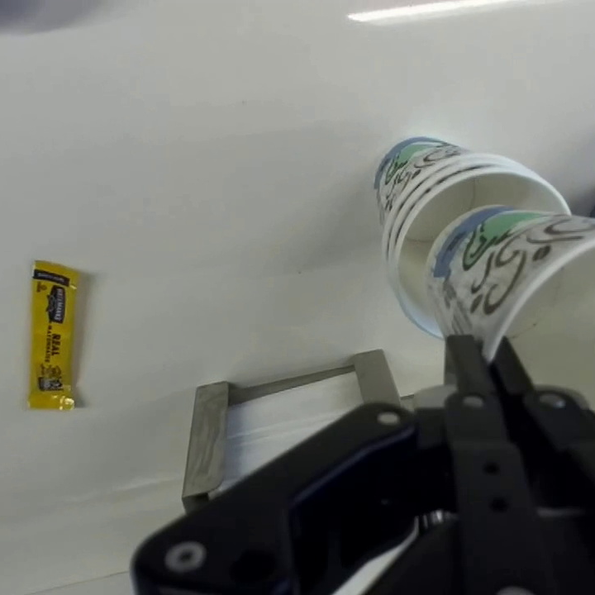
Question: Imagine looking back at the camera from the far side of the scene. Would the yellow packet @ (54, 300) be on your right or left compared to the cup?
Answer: Right

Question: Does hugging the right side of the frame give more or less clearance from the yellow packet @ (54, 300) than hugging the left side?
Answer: More

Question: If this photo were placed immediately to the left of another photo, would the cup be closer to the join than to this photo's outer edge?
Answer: Yes

